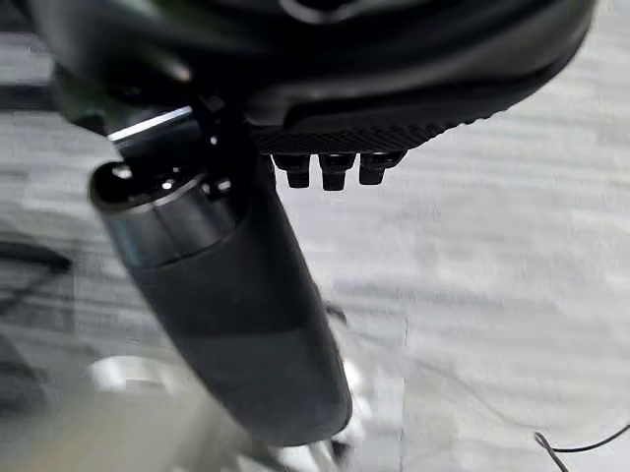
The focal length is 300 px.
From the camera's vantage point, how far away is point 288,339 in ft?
0.25

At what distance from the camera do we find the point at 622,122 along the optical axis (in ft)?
2.24

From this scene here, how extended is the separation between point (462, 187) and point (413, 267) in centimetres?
21.7

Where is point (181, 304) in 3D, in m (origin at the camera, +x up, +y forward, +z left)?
(-0.013, 0.065, 0.029)

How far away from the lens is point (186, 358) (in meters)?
0.08

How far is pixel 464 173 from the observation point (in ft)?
2.22

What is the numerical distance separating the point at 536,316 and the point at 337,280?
41.8cm

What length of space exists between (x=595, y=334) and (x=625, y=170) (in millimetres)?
379

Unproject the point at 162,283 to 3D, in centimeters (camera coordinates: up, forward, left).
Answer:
(-0.8, 6.1, 3.1)

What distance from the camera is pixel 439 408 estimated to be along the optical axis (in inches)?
23.22

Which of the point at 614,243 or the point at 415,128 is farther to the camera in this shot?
the point at 614,243

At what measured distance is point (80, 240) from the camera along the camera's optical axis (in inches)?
27.72

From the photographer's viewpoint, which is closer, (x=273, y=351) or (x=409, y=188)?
(x=273, y=351)

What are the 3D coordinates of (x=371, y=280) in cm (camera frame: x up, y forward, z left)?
(-7.6, 63.6, -12.5)

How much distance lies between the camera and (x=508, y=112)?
0.70m

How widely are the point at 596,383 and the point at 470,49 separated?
823 mm

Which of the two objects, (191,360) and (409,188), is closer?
(191,360)

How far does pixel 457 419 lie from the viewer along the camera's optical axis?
58.6 cm

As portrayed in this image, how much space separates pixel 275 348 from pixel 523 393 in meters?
0.72

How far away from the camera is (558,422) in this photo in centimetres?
57.7

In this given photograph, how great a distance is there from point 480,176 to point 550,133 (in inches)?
7.87
